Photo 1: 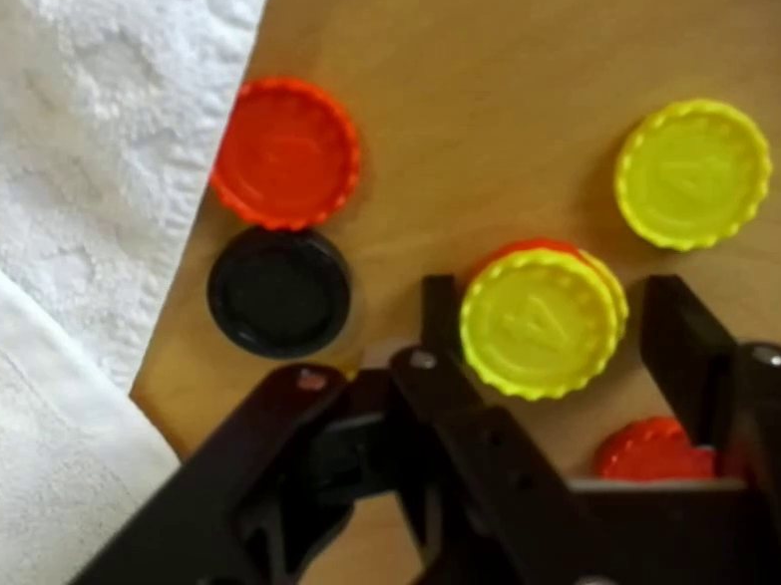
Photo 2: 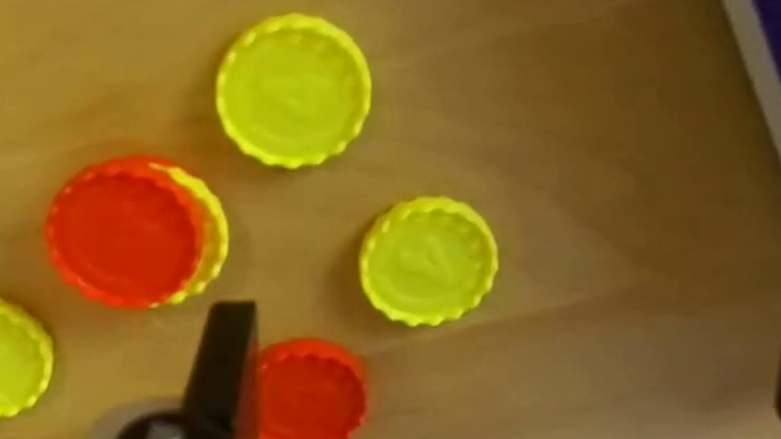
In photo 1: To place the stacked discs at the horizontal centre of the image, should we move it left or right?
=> Left
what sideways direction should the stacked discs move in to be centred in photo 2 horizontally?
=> Right
